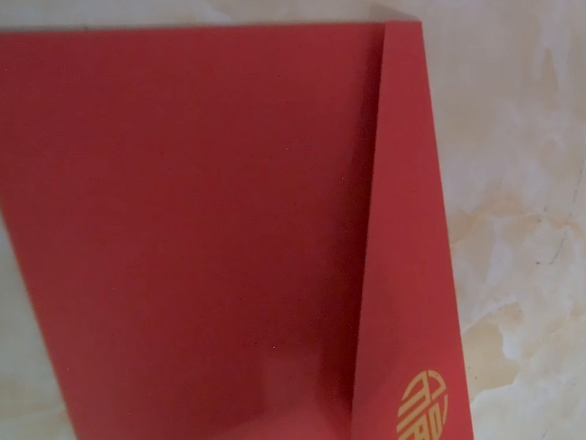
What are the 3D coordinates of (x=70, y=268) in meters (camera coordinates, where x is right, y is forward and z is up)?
(-0.049, 0.104, -0.011)

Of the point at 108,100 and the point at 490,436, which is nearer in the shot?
the point at 108,100

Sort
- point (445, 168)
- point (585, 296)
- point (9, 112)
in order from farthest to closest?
point (585, 296), point (445, 168), point (9, 112)

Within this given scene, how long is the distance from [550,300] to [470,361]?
0.046 meters

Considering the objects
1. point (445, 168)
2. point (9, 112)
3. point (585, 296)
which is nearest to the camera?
point (9, 112)

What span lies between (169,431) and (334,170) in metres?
0.079

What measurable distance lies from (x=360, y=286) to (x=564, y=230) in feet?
0.318

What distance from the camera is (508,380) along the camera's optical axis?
14.2 cm

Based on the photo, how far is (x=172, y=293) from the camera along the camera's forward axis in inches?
4.30

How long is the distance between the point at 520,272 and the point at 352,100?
3.58 inches

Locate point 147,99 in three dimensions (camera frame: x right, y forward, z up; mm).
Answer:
(-33, 108, 26)

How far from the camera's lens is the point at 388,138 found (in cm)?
12.2

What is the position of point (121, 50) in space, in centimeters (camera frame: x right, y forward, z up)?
(-3.8, 10.6, 3.6)

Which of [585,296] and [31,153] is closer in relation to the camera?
[31,153]

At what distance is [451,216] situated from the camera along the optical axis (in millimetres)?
132

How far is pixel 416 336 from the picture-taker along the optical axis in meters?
0.127

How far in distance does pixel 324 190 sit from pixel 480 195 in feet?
0.200

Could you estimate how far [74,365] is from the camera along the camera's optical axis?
0.105 metres

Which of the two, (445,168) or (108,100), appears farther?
(445,168)

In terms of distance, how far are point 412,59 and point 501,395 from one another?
12.2cm

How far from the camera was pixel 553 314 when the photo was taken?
14.7 cm

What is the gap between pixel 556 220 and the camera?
0.479 ft

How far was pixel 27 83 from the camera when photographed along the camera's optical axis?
10.3 centimetres
